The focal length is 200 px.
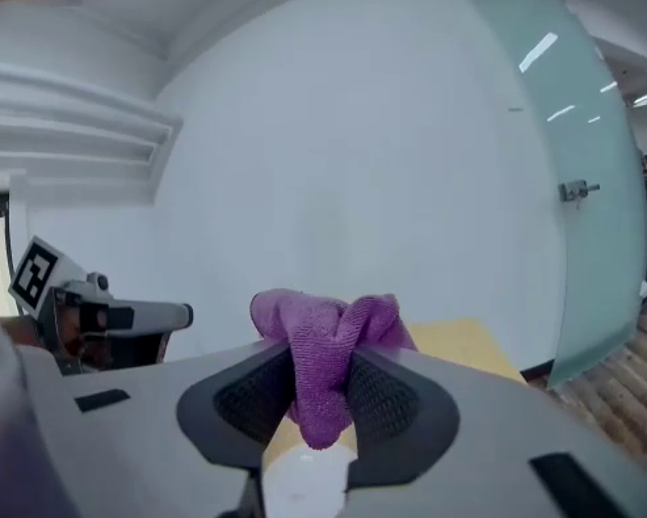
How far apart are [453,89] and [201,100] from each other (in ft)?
4.731

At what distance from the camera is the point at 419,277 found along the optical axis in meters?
0.828

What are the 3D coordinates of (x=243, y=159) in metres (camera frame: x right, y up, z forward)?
(-0.431, 0.531, 0.945)

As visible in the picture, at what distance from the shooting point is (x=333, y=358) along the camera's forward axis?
0.101 meters

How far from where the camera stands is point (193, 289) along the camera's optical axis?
1266 mm

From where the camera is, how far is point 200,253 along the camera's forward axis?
117.5cm

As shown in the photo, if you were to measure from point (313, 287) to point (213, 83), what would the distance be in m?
1.413

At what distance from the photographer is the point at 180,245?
1.225 meters

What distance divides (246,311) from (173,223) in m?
0.826

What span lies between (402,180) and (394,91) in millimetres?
418

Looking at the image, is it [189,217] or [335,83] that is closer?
[335,83]

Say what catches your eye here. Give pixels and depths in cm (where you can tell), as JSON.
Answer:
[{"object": "plate", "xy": [302, 493]}, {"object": "cloth", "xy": [323, 337], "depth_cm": 10.2}]

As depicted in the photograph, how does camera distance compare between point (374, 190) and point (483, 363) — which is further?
point (374, 190)

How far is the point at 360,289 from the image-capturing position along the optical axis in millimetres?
913

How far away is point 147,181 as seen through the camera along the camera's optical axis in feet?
3.921

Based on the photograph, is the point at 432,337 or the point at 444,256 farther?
the point at 444,256

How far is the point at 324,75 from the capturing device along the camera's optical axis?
73.3 cm

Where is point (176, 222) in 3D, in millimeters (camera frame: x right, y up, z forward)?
(-1035, 247, 1195)
